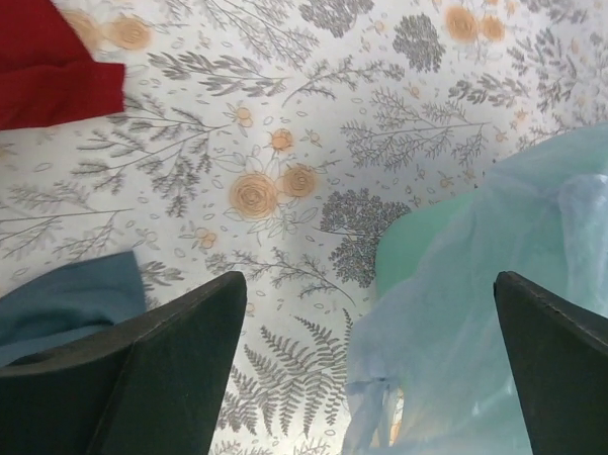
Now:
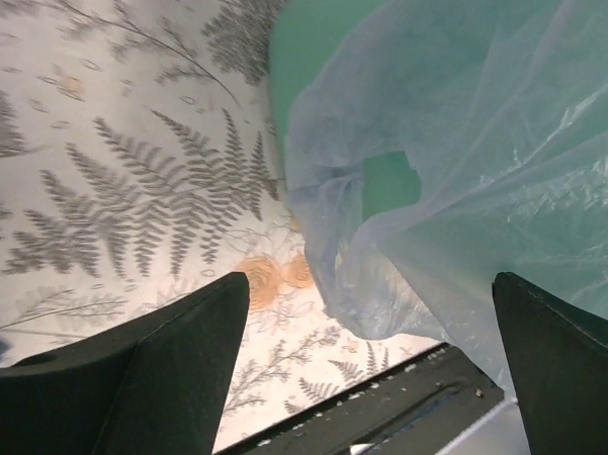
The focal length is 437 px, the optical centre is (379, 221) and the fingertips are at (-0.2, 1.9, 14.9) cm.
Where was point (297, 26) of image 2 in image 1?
[391, 247]
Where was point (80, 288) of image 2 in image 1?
[244, 442]
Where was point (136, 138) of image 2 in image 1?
[284, 336]
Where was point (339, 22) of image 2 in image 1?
[413, 255]
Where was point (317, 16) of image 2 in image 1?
[401, 247]
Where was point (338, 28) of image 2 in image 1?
[412, 259]
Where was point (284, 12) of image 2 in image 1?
[386, 232]
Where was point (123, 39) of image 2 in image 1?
[280, 274]
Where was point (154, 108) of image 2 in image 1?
[296, 315]
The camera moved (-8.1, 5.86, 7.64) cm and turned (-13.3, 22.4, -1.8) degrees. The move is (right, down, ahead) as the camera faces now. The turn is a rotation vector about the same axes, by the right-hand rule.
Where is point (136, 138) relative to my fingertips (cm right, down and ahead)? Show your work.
Same point in image 1: (284, 336)
Lens distortion: small
With the camera's turn undone = (284, 336) rotated by (13.3, -22.4, 1.8) degrees = (81, 235)
Parallax in y = 235 − 138 = 97 px
Pixels from centre = 235 − 221 = 14 px
Depth = (focal length × move down − pixels from centre × move ahead) / parallax = (437 × 5.86 − 14 × 7.64) / 97 = (2560.82 − 106.96) / 97 = 2453.86 / 97 = 25.3 cm
Right of the camera ≈ -14.3 cm
Down from the camera ≈ -4.9 cm
From the fingertips = (right, down, depth) − fingertips = (-14.3, -4.9, 25.3) − (-0.2, 1.9, 14.9) = (-14.1, -6.8, 10.4) cm
Between the fingers? no
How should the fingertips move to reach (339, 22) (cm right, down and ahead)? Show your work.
Same point in image 1: (413, 255)
Lens distortion: small
With the camera's turn undone = (413, 255) rotated by (13.3, -22.4, 1.8) degrees = (237, 149)
Parallax in y = 149 − 22 = 127 px
Pixels from centre = 149 − 221 = -72 px
Depth = (focal length × move down − pixels from centre × move ahead) / parallax = (437 × 5.86 − (-72) × 7.64) / 127 = (2560.82 − (-550.08)) / 127 = 3110.9 / 127 = 24.5 cm
Right of the camera = (x − centre x) × depth / focal length = (339 − 379) × 24.5 / 437 = -2.2 cm
Down from the camera = (y − centre y) × depth / focal length = (22 − 221) × 24.5 / 437 = -11.2 cm
From the fingertips = (right, down, depth) − fingertips = (-2.2, -11.2, 24.5) − (-0.2, 1.9, 14.9) = (-2.0, -13.1, 9.6) cm
Between the fingers? no
